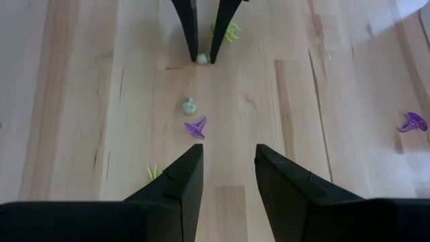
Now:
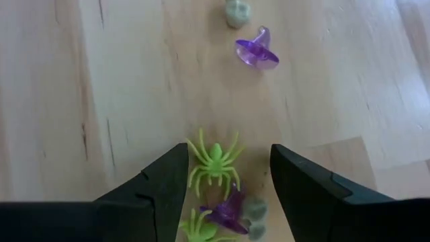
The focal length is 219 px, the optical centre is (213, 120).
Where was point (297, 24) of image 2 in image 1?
[222, 118]
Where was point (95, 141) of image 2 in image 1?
[100, 162]
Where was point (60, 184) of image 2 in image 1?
[76, 181]
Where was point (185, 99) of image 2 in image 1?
[152, 148]
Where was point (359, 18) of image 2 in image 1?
[258, 120]
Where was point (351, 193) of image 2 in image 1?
on the gripper
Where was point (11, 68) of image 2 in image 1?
[67, 116]
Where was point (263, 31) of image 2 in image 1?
[202, 118]
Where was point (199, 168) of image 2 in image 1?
hidden
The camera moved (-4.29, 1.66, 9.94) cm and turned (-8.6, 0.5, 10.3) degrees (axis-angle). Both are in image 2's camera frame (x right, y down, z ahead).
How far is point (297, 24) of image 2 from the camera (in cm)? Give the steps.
In image 1: (222, 118)
Lens distortion: small
Corrected for the turn = (222, 118) rotated by (8.6, -0.5, -10.3) degrees = (217, 84)
Parallax in x = 217 − 297 = -80 px
Pixels from centre = 217 − 213 = 4 px
Depth = (focal length × move right − pixels from centre × move ahead) ÷ parallax = (219 × (-4.29) − 4 × 9.94) ÷ (-80) = (-939.51 − 39.76) ÷ (-80) = -979.27 ÷ (-80) = 12.2 cm
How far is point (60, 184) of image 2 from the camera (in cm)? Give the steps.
In image 1: (76, 181)
Lens distortion: small
Corrected for the turn = (76, 181) rotated by (8.6, -0.5, -10.3) degrees = (88, 170)
Parallax in x = 88 − 60 = 28 px
Pixels from centre = 88 − 213 = -125 px
Depth = (focal length × move right − pixels from centre × move ahead) ÷ parallax = (219 × (-4.29) − (-125) × 9.94) ÷ 28 = (-939.51 − (-1242.5)) ÷ 28 = 302.99 ÷ 28 = 10.8 cm
